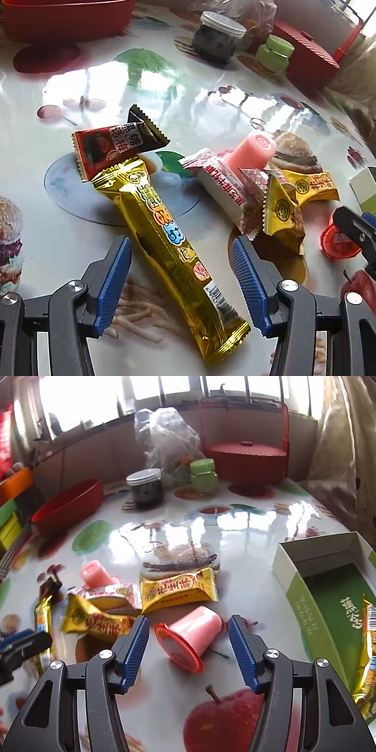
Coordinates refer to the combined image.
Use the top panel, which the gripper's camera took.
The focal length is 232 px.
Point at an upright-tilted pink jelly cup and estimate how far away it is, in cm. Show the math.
Location: (254, 149)
Edges: (241, 141), (260, 170)
Size in pixels = sqrt((260 - 241)**2 + (170 - 141)**2) = 35 px
Actual size ~ 2.5 cm
Distance = focal length * actual size / size in pixels = 232 * 2.5 / 35 = 16.6 cm
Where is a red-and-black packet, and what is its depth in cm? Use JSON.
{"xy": [114, 145], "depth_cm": 14.9}
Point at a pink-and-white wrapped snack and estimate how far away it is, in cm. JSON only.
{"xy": [224, 181], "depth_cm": 15.8}
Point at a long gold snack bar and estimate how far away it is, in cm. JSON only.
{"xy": [169, 241], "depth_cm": 12.0}
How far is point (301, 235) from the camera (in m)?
0.160
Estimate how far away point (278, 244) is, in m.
0.168
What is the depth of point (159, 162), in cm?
17.5
